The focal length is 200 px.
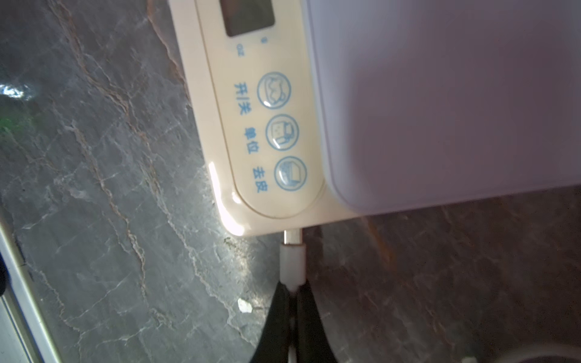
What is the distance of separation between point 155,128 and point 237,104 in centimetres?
5.8

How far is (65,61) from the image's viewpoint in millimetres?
101

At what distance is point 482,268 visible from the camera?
0.096 meters

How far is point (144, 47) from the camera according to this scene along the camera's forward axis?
97mm

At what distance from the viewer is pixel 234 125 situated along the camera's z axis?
0.071 meters

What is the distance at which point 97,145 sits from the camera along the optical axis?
4.10 inches

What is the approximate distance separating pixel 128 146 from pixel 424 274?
0.519 feet

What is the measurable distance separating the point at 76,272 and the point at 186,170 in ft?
0.280

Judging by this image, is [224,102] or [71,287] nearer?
[224,102]

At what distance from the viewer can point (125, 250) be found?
109 millimetres

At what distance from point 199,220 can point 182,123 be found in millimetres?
45

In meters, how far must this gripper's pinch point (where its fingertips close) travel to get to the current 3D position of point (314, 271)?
0.017

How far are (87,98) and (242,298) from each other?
0.123 metres

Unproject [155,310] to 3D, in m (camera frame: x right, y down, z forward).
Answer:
(-0.072, 0.068, 0.111)

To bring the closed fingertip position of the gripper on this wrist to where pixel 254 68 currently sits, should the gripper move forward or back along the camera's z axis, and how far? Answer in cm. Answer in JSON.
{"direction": "back", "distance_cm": 2.8}

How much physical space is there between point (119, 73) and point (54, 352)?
0.154m

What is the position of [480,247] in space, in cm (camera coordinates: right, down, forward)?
(9.1, 3.1, 9.6)

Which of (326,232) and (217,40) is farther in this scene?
(326,232)

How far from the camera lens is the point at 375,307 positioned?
0.102 metres

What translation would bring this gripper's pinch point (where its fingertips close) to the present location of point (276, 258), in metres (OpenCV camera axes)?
(-0.006, -0.013, 0.008)

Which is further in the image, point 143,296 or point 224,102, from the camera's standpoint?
point 143,296

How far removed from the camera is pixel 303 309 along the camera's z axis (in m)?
0.074

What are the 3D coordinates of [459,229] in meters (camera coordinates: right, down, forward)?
(0.081, 0.023, 0.095)

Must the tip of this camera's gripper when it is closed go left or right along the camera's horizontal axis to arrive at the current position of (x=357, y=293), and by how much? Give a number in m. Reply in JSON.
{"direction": "right", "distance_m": 0.035}

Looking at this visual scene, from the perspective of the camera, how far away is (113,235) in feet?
0.356
